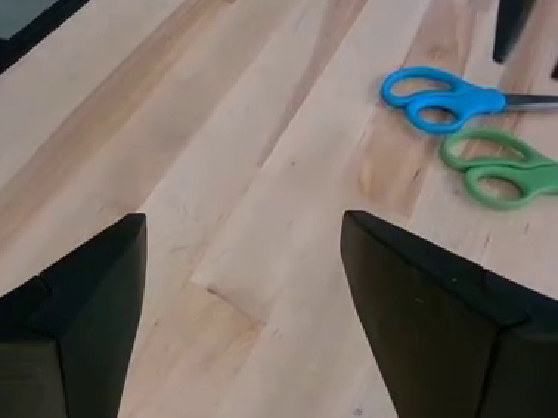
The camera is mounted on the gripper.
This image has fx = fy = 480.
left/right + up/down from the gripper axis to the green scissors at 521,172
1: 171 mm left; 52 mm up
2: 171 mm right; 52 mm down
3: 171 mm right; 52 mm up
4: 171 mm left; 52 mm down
2
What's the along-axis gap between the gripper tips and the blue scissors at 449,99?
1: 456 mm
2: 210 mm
2
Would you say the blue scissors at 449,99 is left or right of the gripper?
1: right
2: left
1
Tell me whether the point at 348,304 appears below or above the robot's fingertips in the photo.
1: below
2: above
1
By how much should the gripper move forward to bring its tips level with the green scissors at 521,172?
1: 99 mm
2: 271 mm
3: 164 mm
3
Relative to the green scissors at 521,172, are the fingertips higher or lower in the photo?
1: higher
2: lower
2
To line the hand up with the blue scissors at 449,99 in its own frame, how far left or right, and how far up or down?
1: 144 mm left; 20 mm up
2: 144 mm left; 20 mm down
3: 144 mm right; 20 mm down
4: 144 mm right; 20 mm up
3
